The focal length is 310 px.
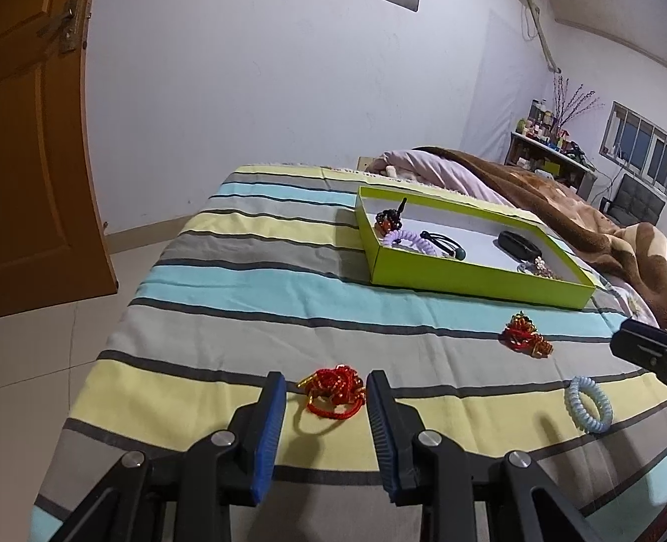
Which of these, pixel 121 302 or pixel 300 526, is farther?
pixel 121 302

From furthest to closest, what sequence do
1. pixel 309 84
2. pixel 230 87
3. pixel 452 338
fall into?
pixel 309 84
pixel 230 87
pixel 452 338

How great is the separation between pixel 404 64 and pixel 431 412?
1645 mm

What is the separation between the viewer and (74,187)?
2.036ft

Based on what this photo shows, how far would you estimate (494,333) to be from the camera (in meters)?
0.219

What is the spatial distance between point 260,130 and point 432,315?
1.208m

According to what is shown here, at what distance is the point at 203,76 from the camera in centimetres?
92.9

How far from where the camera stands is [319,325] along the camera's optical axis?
198 mm

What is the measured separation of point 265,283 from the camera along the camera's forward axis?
8.80 inches

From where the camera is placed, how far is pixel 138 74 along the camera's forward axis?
787 mm

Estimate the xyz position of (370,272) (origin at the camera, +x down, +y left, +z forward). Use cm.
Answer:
(0.1, -3.0, 24.9)

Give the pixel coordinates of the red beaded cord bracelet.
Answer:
(331, 390)

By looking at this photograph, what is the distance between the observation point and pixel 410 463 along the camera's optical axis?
6.7 centimetres

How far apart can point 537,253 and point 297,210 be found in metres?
0.302

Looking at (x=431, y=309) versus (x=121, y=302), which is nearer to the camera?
(x=431, y=309)

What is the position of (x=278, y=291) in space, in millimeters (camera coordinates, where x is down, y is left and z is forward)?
(15, 39, 219)

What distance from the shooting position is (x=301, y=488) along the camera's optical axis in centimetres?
11.0

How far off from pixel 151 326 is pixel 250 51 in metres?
1.217
